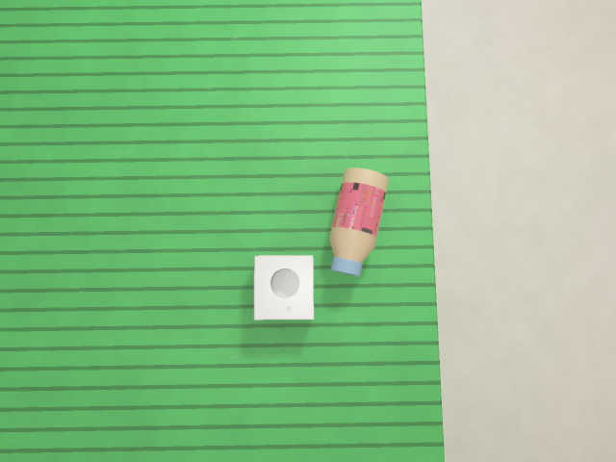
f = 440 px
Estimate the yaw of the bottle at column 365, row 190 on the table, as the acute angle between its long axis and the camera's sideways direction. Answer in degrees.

77 deg.

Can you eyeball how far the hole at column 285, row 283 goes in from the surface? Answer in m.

0.023 m.

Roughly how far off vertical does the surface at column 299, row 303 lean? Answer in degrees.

90 deg.

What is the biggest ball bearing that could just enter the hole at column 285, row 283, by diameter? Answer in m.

0.029 m.

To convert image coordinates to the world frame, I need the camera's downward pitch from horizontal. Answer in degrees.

83 deg.

